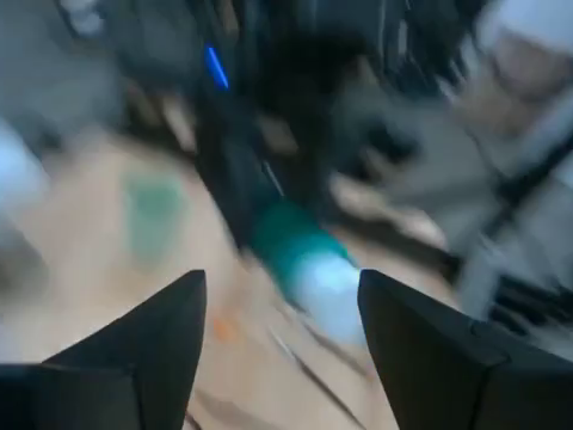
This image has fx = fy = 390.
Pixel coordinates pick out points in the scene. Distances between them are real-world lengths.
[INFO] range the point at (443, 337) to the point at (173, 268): 49.0 centimetres
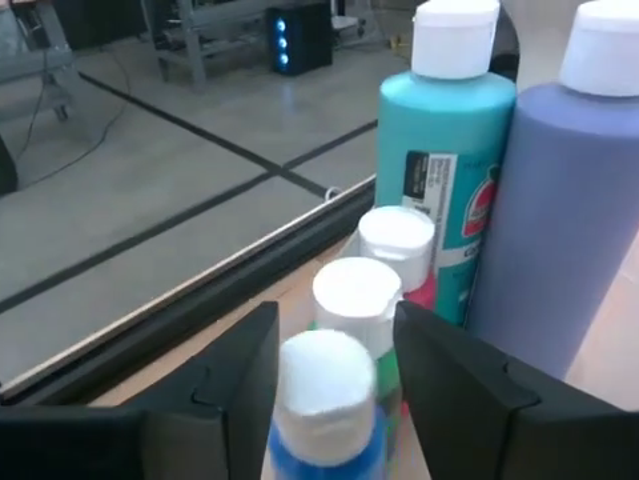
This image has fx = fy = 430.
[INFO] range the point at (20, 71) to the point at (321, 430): 292.3 centimetres
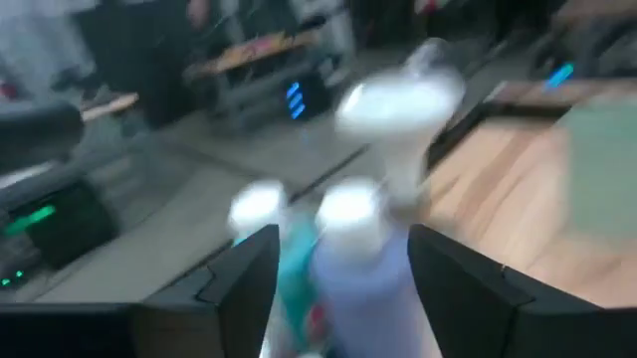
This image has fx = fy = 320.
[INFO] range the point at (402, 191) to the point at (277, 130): 340.5 centimetres
